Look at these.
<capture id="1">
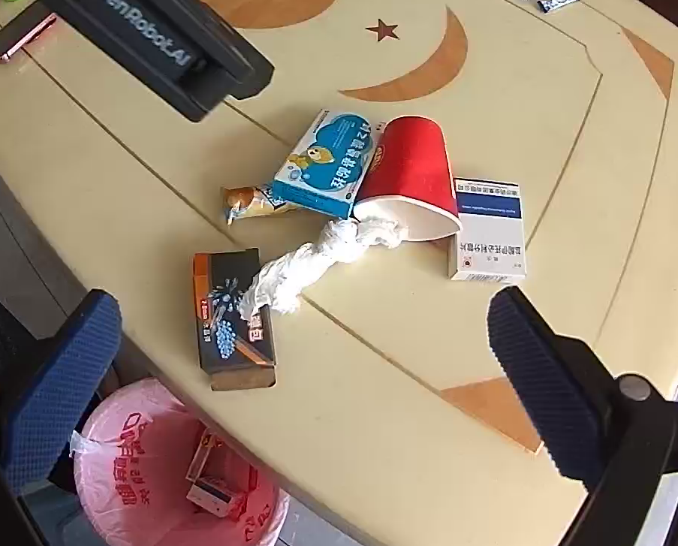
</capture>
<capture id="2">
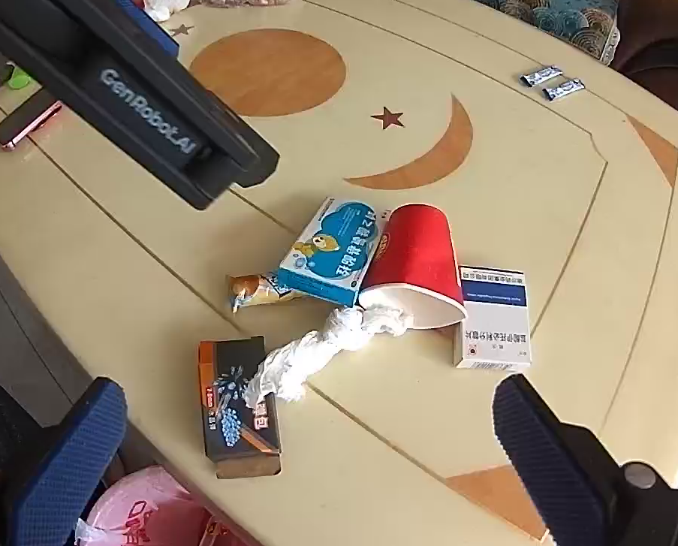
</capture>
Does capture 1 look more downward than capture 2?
Yes.
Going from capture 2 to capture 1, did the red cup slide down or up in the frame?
Up.
